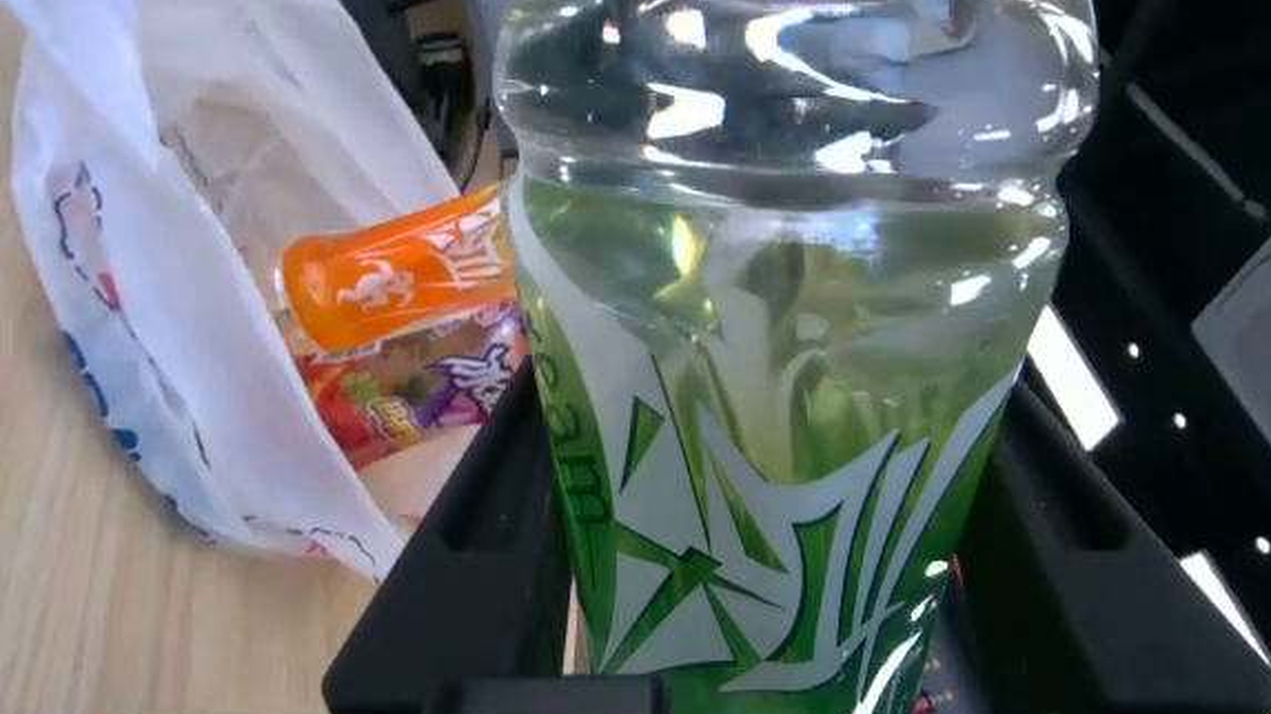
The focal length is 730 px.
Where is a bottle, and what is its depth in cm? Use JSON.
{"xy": [733, 307], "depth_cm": 7.1}
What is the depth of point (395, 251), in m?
0.39
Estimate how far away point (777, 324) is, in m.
0.07
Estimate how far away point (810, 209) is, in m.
0.07
